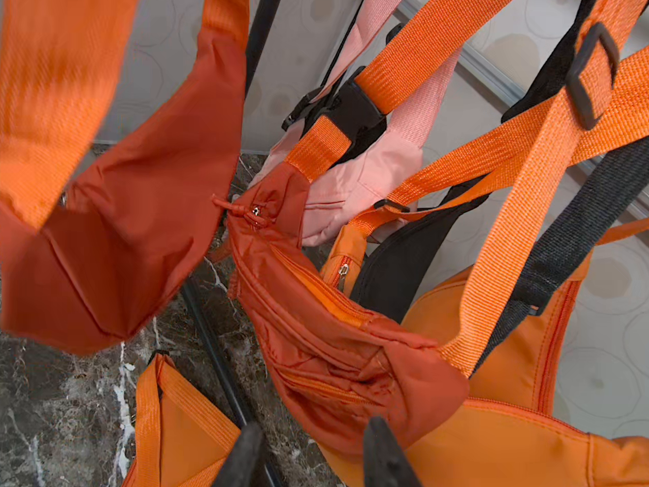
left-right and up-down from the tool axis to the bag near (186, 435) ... left 150 millimeters and down 279 millimeters
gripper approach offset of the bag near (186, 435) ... 201 millimeters
